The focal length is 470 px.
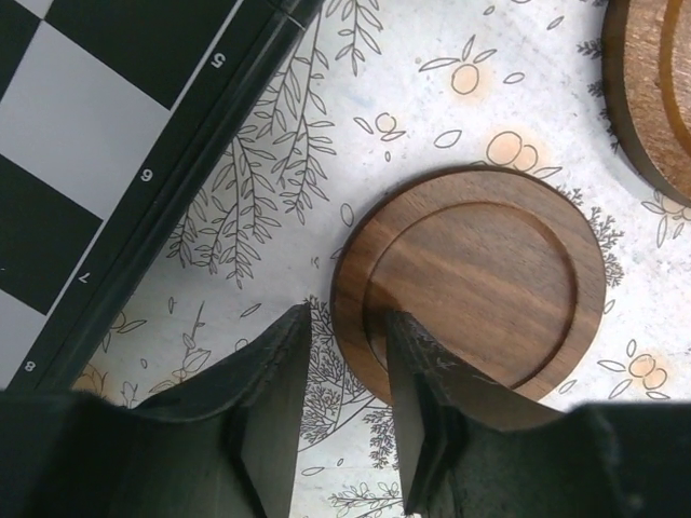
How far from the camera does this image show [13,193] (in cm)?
12.6

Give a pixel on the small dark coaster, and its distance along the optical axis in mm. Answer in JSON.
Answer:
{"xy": [483, 275], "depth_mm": 149}

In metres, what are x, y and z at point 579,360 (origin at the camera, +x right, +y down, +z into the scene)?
(0.080, 0.035, 0.156)

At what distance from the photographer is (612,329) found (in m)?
0.16

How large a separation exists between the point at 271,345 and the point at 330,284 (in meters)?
0.05

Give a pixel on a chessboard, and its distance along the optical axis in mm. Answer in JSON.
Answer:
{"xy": [24, 141], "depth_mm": 122}

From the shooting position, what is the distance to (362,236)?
14.4 centimetres

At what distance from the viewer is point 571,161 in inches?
5.65

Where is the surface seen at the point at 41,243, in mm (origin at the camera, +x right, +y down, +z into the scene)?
(-85, -4, 130)

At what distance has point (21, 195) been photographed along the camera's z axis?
126 millimetres

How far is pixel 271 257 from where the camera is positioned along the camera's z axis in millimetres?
152

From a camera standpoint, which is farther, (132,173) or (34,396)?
(132,173)

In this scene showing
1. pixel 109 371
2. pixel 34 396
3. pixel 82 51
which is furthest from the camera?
pixel 109 371

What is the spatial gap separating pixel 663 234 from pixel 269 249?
0.13 m

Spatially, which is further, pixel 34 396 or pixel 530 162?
pixel 530 162

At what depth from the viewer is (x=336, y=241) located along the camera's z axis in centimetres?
15.1

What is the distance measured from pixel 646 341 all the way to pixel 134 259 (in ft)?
0.57

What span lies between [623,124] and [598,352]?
79 millimetres

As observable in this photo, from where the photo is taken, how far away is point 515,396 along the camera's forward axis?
0.257 feet
